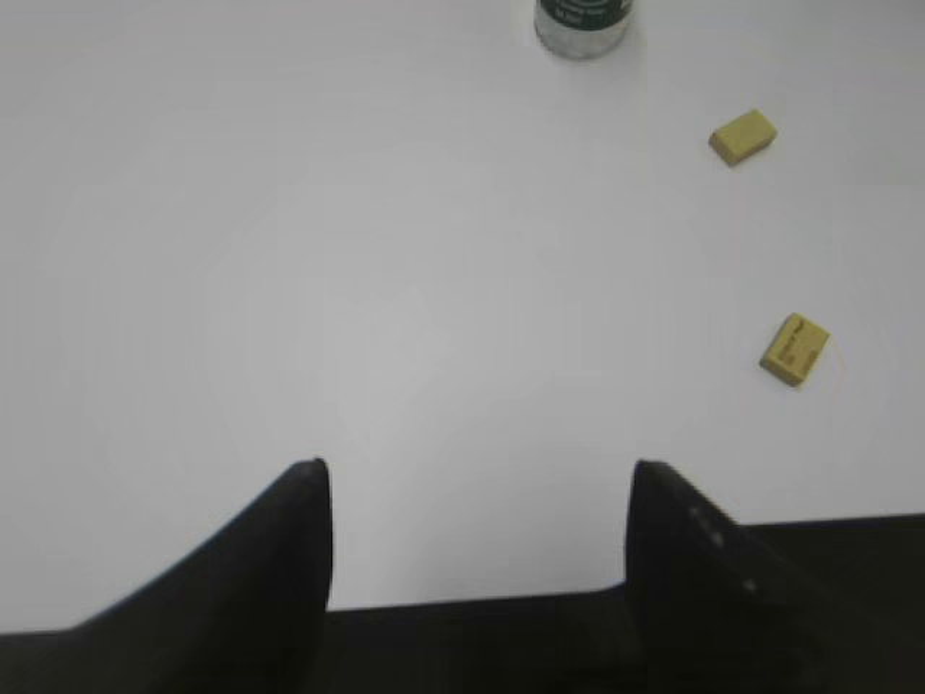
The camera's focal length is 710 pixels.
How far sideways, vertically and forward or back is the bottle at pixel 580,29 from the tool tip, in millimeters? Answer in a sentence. The three-part move needed to put the fingertips on the bottle at pixel 580,29 is 65 millimeters right, 81 millimeters up and 355 millimeters forward.
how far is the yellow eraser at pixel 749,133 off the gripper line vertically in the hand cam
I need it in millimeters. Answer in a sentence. Looking through the wrist camera, the vertical separation between the gripper's forward line and the yellow eraser at pixel 749,133 is 25 millimeters up.
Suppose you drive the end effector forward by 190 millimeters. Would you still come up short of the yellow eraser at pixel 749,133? yes
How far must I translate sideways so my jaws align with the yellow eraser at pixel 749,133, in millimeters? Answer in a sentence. The left/right displacement of the yellow eraser at pixel 749,133 relative to the tool tip is 161 millimeters right.
